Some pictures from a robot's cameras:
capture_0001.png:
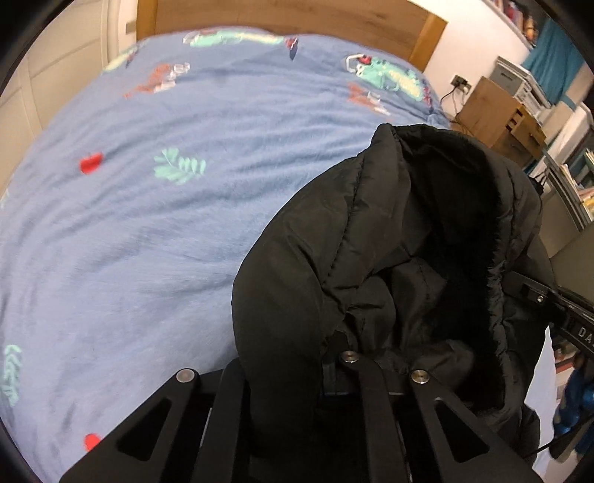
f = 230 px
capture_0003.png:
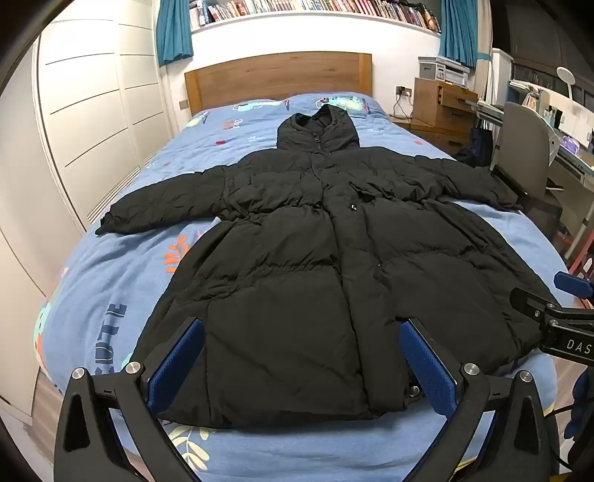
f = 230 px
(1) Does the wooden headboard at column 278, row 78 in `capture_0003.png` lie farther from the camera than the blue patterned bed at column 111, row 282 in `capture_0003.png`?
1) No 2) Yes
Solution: 2
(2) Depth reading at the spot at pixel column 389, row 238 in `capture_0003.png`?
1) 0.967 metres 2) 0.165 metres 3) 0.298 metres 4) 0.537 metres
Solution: 3
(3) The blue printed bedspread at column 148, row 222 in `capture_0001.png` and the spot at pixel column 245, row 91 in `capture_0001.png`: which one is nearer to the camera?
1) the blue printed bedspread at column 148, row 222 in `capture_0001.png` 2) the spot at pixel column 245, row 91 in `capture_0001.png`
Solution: 1
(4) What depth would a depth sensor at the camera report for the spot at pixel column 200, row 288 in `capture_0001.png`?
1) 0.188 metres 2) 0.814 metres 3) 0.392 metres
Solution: 1
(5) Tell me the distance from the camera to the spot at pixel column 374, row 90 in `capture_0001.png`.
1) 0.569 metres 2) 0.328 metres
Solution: 1
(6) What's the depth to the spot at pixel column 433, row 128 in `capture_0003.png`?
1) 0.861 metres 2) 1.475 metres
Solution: 2
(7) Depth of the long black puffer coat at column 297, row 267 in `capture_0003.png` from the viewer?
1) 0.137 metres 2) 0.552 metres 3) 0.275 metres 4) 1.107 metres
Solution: 3
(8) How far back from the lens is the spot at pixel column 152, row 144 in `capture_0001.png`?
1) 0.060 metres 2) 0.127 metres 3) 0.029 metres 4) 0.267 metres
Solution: 4
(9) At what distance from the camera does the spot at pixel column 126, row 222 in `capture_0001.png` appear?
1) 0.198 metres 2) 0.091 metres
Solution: 1
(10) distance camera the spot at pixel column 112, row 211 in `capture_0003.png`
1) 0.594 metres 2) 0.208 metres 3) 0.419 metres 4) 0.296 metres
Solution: 3
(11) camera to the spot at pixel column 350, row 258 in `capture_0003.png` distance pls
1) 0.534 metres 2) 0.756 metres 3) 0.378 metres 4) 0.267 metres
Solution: 4
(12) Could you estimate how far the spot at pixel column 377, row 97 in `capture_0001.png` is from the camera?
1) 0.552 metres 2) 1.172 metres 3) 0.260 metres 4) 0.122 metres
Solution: 1
